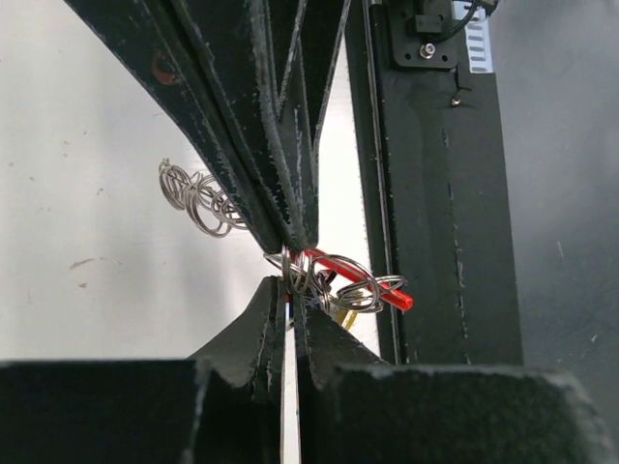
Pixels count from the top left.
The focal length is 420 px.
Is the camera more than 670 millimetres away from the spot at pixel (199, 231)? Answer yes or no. no
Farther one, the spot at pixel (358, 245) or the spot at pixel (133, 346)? the spot at pixel (358, 245)
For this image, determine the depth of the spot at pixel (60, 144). 306 millimetres
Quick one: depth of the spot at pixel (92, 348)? 305 millimetres
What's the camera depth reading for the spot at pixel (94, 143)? 313 millimetres
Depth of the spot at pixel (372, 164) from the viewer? 391 millimetres
